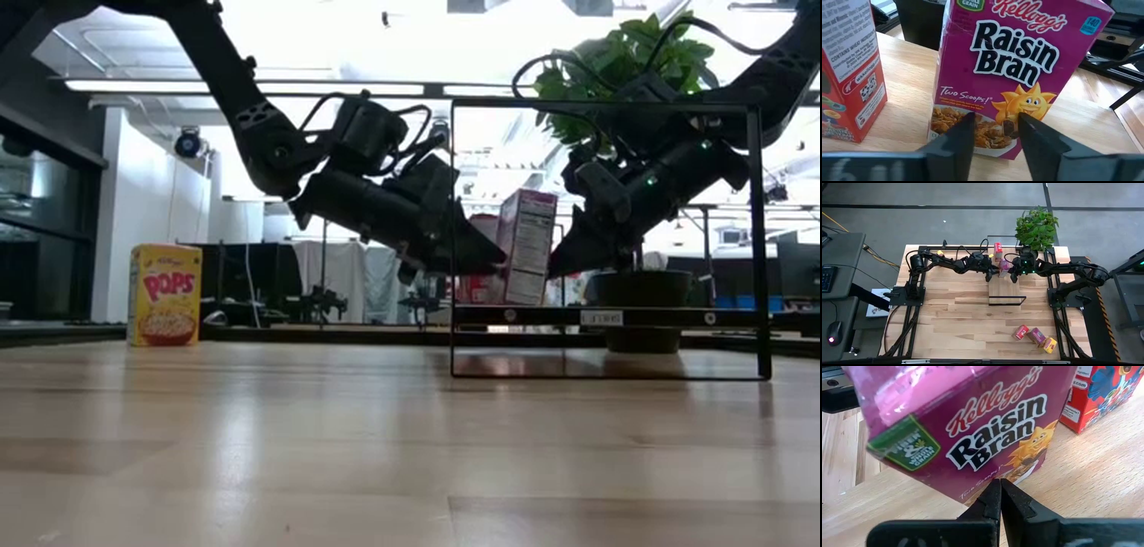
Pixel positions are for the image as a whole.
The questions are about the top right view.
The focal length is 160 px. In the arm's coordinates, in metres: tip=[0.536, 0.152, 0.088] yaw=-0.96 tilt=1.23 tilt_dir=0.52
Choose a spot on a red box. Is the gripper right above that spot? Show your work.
Red box: at (852, 71)
Spot straight below the gripper: (999, 119)
Gap right in the image ≈ -0.089 m
Gap up in the image ≈ 0.004 m
Image right, in the arm's axes = (cos(yaw), sin(yaw)) = (cos(-0.96), sin(-0.96)) = (0.574, -0.819)
Image up, in the arm's axes = (-sin(yaw), cos(yaw)) = (0.819, 0.574)
Move = gap right × image right + gap up × image up = -0.089 × (0.574, -0.819) + 0.004 × (0.819, 0.574) = (-0.048, 0.075) m
New position = tip + move = (0.536, 0.152) + (-0.048, 0.075) = (0.488, 0.227) m
Length of the move = √((-0.048)² + 0.075²) = 0.089 m
Lined up (within 0.02 m)? 0.089 ≥ 0.02, so no
